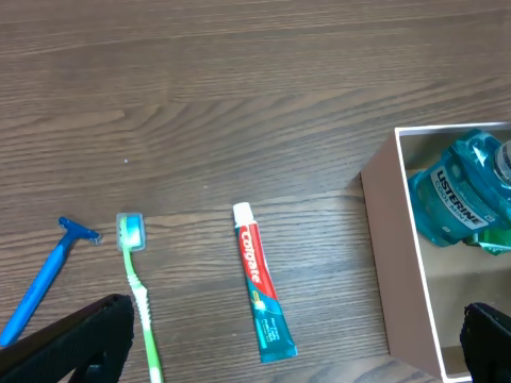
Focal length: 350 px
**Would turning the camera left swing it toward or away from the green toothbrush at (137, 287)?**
toward

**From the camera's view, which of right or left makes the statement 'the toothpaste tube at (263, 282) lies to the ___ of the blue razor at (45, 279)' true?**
right

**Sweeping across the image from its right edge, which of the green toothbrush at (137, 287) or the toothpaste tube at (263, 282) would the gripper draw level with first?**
the toothpaste tube

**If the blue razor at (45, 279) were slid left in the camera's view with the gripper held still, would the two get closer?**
no

